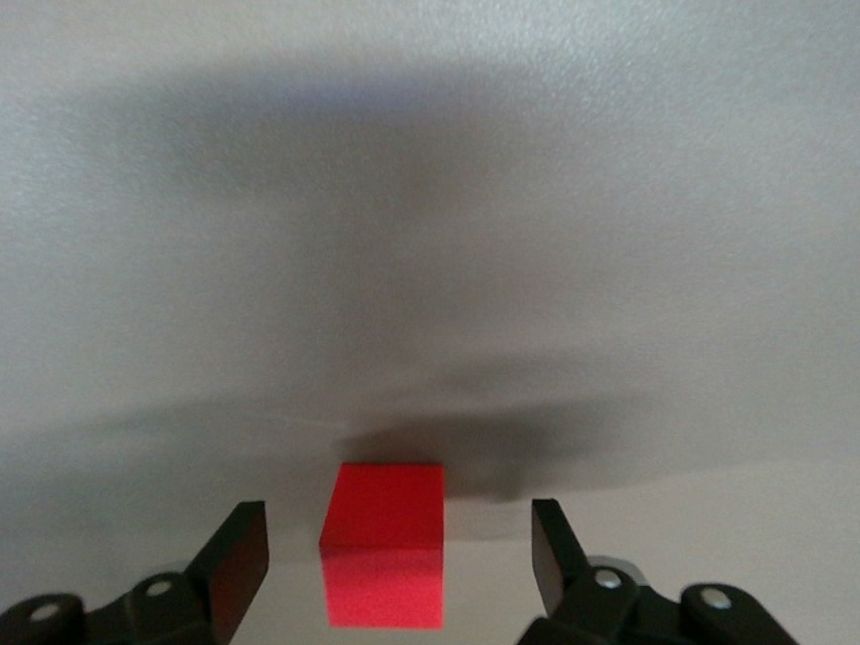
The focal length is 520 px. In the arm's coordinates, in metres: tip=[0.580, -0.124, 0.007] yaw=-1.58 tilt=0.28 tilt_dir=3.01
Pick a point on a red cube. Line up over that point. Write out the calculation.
Red cube: at (384, 562)
Where the gripper would land: (398, 514)
Offset right in the picture ≈ -0.002 m
Offset up in the picture ≈ 0.000 m
Picture right, in the arm's axes = (cos(yaw), sin(yaw)) = (cos(-1.58), sin(-1.58)) = (-0.009, -1.000)
Picture up, in the arm's axes = (-sin(yaw), cos(yaw)) = (1.000, -0.009)
Move = offset right × picture right + offset up × picture up = -0.002 × (-0.009, -1.000) + 0.000 × (1.000, -0.009) = (0.000, 0.002) m
New position = tip + move = (0.580, -0.124) + (0.000, 0.002) = (0.580, -0.122) m
Length of the move = √(0.000² + 0.002²) = 0.002 m
Already lined up (within 0.02 m)? 0.002 < 0.02, so yes
